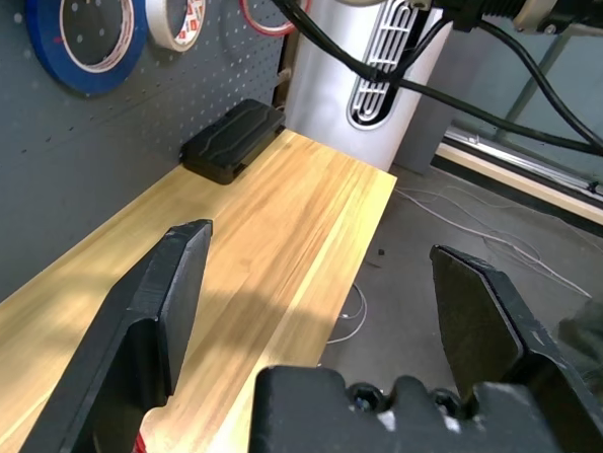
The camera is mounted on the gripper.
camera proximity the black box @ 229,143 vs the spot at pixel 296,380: the spot at pixel 296,380
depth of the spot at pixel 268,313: 43.5cm
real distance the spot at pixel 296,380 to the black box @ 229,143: 53.8cm
